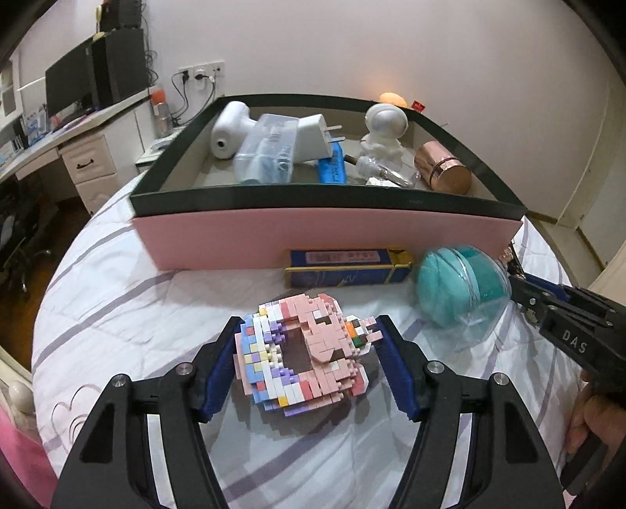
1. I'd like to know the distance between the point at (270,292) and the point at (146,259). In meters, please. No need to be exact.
approximately 0.10 meters
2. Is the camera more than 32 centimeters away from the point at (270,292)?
no
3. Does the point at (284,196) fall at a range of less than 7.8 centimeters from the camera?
no
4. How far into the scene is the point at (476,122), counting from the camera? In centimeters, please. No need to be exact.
approximately 108 centimeters
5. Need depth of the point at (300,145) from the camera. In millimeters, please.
approximately 195 millimeters
